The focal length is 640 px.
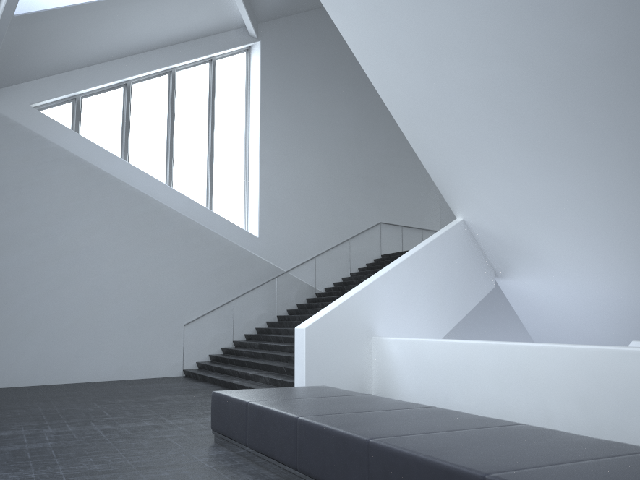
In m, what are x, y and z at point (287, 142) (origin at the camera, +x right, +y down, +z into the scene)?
(-0.98, -2.94, 19.19)

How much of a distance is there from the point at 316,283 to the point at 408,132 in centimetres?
737

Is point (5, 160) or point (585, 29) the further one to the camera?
point (5, 160)

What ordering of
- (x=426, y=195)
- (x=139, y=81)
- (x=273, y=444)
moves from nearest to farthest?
(x=273, y=444)
(x=139, y=81)
(x=426, y=195)

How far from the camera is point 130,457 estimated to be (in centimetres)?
653

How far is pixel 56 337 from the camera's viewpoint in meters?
14.0

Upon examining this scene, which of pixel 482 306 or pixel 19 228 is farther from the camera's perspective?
pixel 482 306

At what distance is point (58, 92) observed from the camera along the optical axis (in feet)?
47.7

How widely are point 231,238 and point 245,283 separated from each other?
1.29 metres

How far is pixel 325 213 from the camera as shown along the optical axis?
65.7 ft

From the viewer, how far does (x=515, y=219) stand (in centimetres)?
1308

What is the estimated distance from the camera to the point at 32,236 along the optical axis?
13853mm

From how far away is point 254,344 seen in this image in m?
15.8

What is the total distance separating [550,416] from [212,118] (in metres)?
13.0

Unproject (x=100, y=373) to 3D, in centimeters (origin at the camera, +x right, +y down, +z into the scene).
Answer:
(-500, 304, 1463)

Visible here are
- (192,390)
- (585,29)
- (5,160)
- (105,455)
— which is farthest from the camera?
(5,160)

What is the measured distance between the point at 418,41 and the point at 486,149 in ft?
8.08

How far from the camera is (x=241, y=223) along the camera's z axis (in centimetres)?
1851

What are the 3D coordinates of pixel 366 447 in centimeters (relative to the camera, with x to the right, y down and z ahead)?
(32, 142, 443)

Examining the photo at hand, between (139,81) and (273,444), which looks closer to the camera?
(273,444)

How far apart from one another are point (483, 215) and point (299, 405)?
351 inches

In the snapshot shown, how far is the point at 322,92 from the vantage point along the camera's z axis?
20417mm

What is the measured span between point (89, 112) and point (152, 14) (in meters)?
2.85
